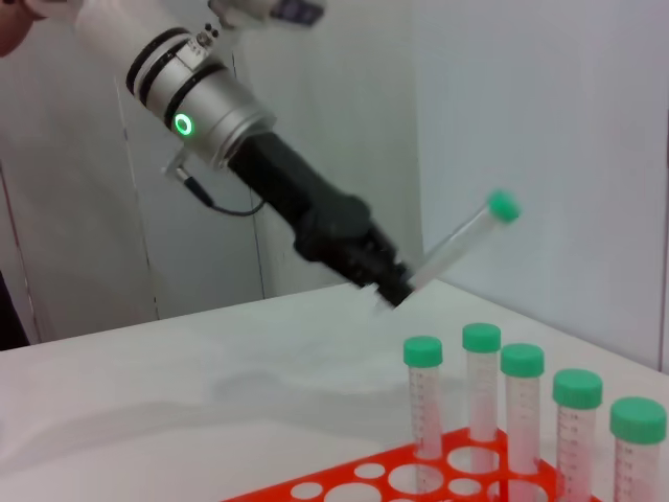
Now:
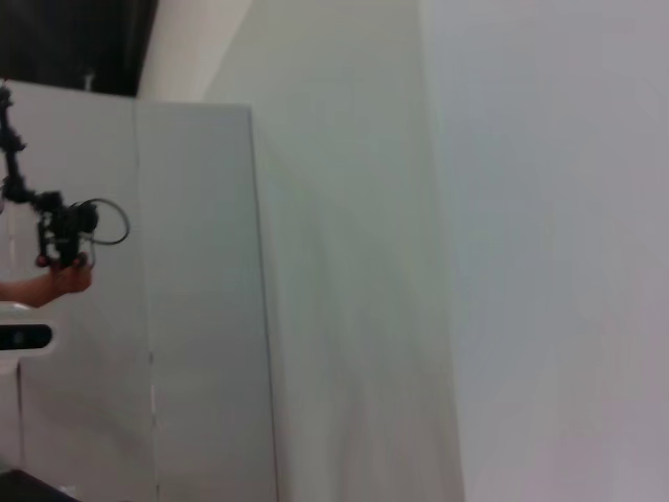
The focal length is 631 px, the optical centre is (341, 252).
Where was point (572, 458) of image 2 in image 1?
[511, 189]
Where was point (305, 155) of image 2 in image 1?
out of view
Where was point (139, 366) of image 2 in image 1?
[116, 140]
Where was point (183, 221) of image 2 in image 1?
out of view
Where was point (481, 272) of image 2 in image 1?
[445, 25]
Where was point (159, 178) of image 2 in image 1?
out of view
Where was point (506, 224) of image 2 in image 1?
out of view
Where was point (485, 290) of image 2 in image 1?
[448, 43]
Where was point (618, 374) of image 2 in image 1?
[555, 112]
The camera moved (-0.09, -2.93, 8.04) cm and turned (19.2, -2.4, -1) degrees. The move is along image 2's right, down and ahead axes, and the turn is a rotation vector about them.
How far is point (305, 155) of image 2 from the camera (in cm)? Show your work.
In image 1: out of view, so can't triangulate
Depth by eye ≈ 140.4 cm
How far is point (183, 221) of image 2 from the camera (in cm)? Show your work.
In image 1: out of view, so can't triangulate
Depth by eye ≈ 185.0 cm
